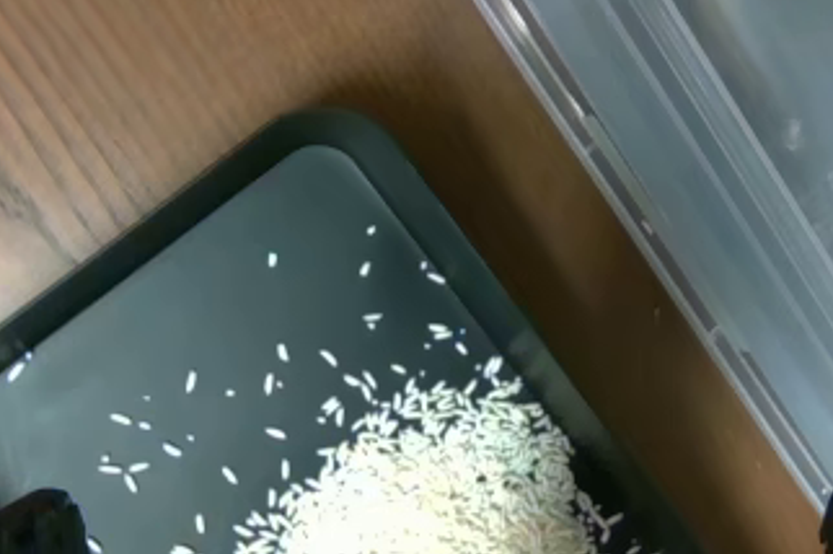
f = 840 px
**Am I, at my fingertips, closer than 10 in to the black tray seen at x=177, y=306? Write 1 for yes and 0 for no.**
1

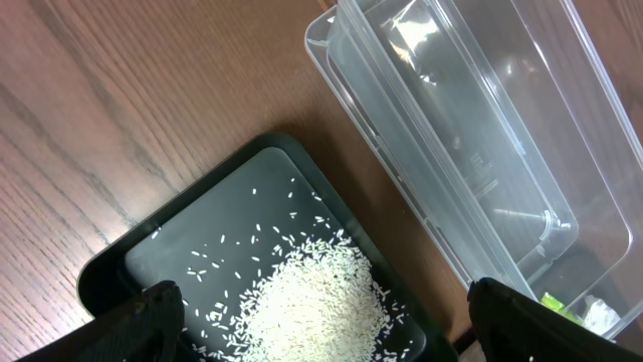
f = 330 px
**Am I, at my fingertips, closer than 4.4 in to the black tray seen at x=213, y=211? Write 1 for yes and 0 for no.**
0

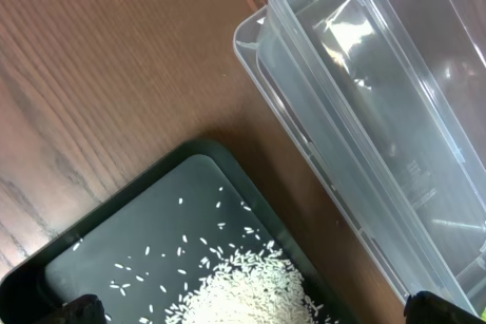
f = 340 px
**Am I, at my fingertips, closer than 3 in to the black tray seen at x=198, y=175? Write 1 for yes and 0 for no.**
0

